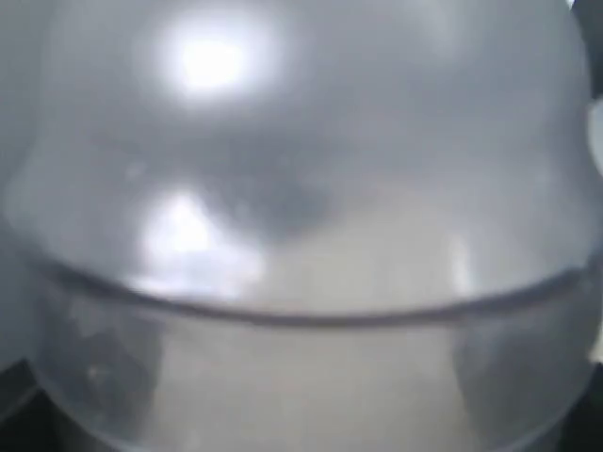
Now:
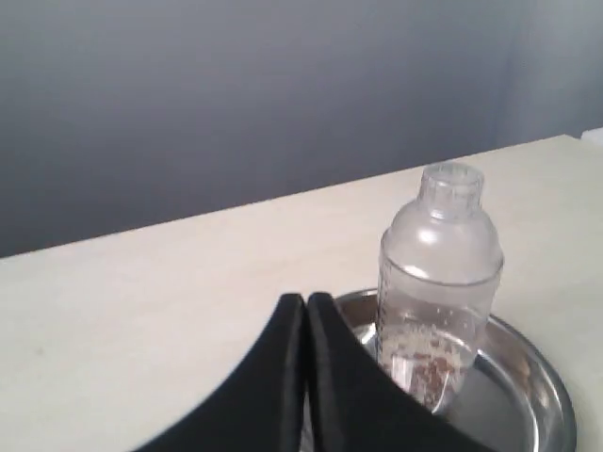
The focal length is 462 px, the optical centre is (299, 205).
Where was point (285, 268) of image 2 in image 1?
out of view
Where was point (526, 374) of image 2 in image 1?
out of view
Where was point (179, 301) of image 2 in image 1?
out of view
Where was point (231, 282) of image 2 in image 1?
out of view
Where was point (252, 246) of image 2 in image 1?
out of view
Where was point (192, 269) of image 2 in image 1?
out of view
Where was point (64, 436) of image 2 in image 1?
out of view
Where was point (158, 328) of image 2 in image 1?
out of view
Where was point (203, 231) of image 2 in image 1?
out of view
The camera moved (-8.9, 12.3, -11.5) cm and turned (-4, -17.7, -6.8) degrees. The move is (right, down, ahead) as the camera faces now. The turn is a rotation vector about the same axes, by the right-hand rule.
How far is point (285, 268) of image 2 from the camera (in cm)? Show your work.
Same point in image 1: out of view, so can't triangulate
Depth: about 57.2 cm
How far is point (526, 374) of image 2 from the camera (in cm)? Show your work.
Same point in image 1: out of view, so can't triangulate
Depth: about 40.7 cm
